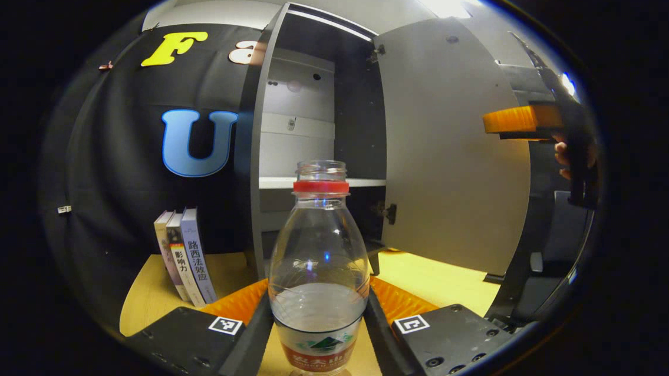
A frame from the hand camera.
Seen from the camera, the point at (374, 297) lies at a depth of 104 mm.
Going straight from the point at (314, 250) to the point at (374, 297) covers 60 mm.
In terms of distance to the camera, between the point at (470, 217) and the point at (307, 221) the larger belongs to the point at (470, 217).
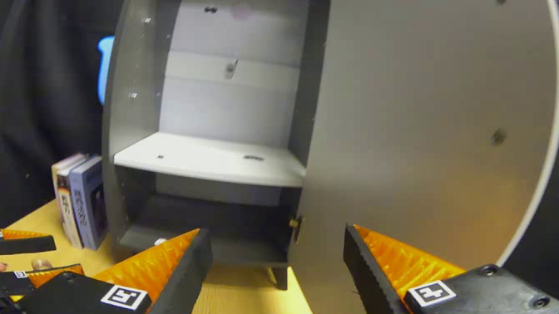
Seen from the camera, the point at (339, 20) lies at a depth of 371 mm.
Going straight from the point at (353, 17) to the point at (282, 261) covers 557 mm.
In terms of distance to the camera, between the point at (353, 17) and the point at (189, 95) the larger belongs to the point at (189, 95).
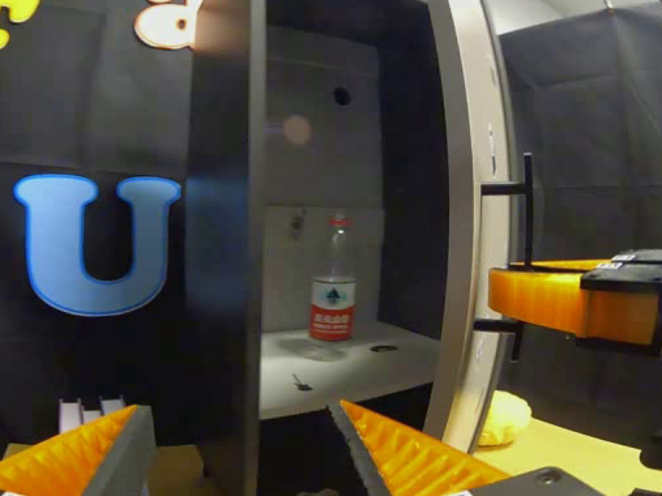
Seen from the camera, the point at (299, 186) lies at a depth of 715 mm.
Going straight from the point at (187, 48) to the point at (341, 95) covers 374 mm.
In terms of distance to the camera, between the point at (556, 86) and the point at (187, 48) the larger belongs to the point at (556, 86).
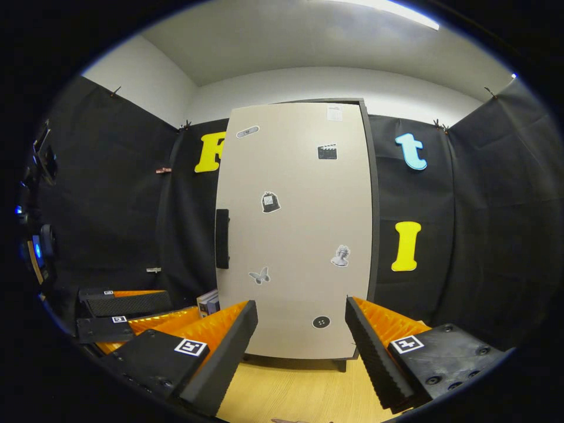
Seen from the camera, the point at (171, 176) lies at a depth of 1115 mm.
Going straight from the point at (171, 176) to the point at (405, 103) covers 1843 mm.
